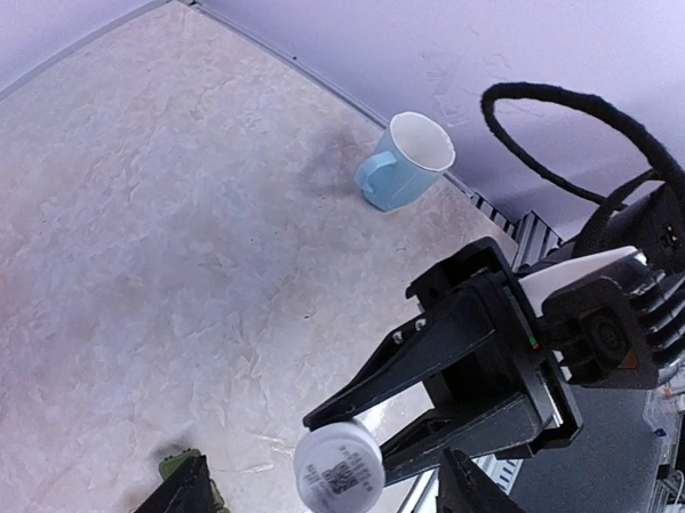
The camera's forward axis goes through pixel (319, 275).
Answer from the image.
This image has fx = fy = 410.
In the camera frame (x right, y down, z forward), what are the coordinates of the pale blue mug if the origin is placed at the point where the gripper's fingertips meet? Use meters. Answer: 0.077, -0.161, 0.335
